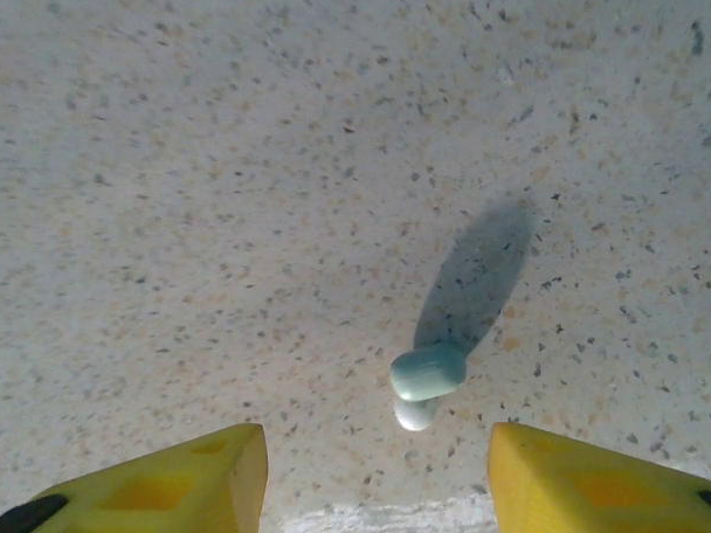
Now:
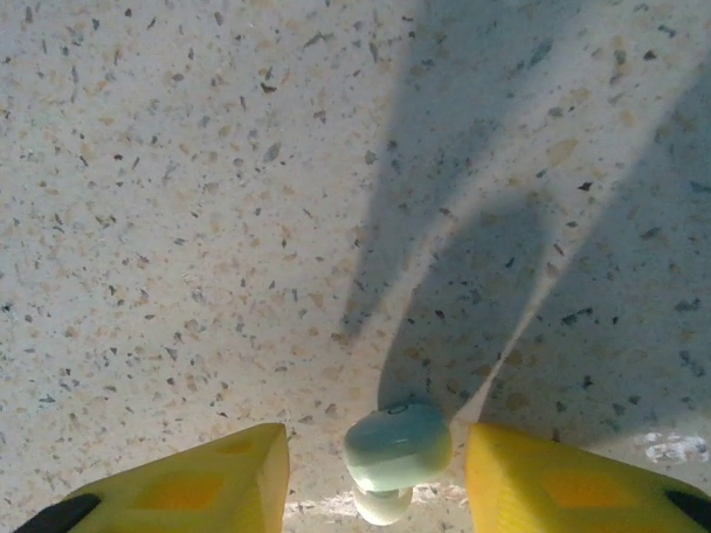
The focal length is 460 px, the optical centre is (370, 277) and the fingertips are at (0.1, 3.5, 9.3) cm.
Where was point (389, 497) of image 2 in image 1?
[421, 408]
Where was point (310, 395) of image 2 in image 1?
[365, 341]
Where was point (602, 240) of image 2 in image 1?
[567, 231]
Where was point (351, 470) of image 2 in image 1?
[397, 386]
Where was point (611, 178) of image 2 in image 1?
[571, 191]
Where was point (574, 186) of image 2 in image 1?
[548, 196]
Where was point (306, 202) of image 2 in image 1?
[370, 205]
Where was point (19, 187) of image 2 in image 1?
[163, 194]
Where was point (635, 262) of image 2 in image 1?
[588, 246]
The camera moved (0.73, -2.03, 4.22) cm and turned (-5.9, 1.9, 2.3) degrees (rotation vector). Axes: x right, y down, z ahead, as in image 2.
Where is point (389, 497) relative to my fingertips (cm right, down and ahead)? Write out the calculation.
Match in image 1: (421, 408)
Lens distortion: small
Without the rotation = (421, 408) rotated by (5.9, -1.9, -2.3) degrees = (409, 356)
Disparity in y = 356 - 497 = -141 px
Pixels from centre = 356 - 277 = 79 px
Depth = (focal length * move down - pixels from centre * move ahead) / disparity = (460 * (-2.03) - 79 * 4.22) / (-141) = (-933.8 - 333.38) / (-141) = -1267.18 / (-141) = 9.0 cm
Right of the camera = (x - centre x) * depth / focal length = (389 - 370) * 9.0 / 460 = 0.4 cm
Down from the camera = (y - centre y) * depth / focal length = (497 - 277) * 9.0 / 460 = 4.3 cm
From the fingertips = (right, down, depth) - fingertips = (0.4, 4.3, 9.0) - (0.1, 3.5, 9.3) = (0.3, 0.8, -0.3) cm
Between the fingers? yes
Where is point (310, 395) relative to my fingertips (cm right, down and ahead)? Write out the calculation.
Match in image 1: (365, 341)
Lens distortion: small
Without the rotation = (365, 341) rotated by (5.9, -1.9, -2.3) degrees = (351, 294)
Disparity in y = 294 - 395 = -101 px
Pixels from centre = 294 - 277 = 17 px
Depth = (focal length * move down - pixels from centre * move ahead) / disparity = (460 * (-2.03) - 17 * 4.22) / (-101) = (-933.8 - 71.74) / (-101) = -1005.54 / (-101) = 10.0 cm
Right of the camera = (x - centre x) * depth / focal length = (310 - 370) * 10.0 / 460 = -1.3 cm
Down from the camera = (y - centre y) * depth / focal length = (395 - 277) * 10.0 / 460 = 2.6 cm
From the fingertips = (right, down, depth) - fingertips = (-1.3, 2.6, 10.0) - (0.1, 3.5, 9.3) = (-1.4, -0.9, 0.7) cm
Between the fingers? maybe
